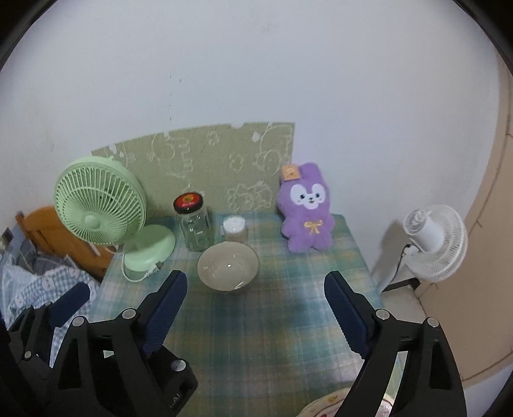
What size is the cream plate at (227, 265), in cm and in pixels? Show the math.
True size ~ 12.4 cm
Edge pixels: (197, 266), (258, 266)
Size in pixels = 258 - 197 = 61 px
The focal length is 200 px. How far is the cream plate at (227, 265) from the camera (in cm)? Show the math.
Distance from the camera = focal length * true size / size in pixels = 200 * 12.4 / 61 = 40.7 cm
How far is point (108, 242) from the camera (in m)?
0.33
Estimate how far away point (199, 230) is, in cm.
44.3
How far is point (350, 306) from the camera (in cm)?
7.9
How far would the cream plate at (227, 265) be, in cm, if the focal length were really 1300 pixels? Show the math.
Distance from the camera = focal length * true size / size in pixels = 1300 * 12.4 / 61 = 264.3 cm
